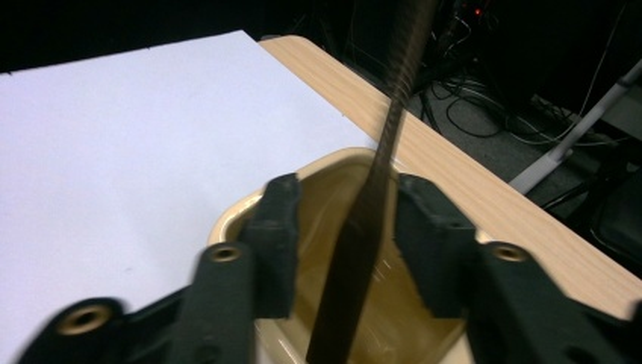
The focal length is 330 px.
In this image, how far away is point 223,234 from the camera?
91mm

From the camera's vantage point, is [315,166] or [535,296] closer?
[535,296]

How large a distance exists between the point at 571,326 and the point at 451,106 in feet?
5.653

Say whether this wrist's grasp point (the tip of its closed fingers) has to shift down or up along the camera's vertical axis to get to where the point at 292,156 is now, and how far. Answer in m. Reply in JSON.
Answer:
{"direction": "up", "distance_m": 0.028}

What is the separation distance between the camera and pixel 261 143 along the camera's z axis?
0.973 ft

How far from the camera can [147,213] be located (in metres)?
0.232

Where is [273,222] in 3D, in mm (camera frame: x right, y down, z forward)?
(-11, 9, 75)

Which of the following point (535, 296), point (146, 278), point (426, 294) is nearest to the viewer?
point (535, 296)

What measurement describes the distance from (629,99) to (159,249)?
1.582 meters

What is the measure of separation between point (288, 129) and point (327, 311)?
232 millimetres

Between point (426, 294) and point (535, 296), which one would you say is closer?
point (535, 296)

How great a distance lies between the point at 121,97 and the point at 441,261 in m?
0.332

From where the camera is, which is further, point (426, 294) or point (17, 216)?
point (17, 216)

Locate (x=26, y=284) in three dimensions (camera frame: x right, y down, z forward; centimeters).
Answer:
(-17.0, 6.0, 19.0)

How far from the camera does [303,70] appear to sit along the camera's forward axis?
0.420 m

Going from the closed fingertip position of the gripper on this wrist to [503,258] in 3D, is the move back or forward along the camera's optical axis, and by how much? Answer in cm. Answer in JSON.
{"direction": "back", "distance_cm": 4.6}

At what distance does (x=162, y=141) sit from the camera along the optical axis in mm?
279

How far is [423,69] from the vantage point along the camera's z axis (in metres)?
1.623

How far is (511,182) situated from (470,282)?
1.376 m

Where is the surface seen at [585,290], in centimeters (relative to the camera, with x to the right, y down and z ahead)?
(21.6, 8.9, 26.7)

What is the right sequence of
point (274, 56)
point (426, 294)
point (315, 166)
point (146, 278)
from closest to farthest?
point (426, 294), point (315, 166), point (146, 278), point (274, 56)

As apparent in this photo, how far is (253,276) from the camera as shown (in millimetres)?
63

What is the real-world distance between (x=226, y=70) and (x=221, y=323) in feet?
1.179

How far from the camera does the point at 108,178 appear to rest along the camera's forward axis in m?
0.246

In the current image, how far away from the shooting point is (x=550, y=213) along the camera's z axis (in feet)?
3.044

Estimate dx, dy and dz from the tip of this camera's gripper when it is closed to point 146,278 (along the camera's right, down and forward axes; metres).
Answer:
(-0.116, 0.053, 0.089)

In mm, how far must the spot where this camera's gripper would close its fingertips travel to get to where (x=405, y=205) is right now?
27
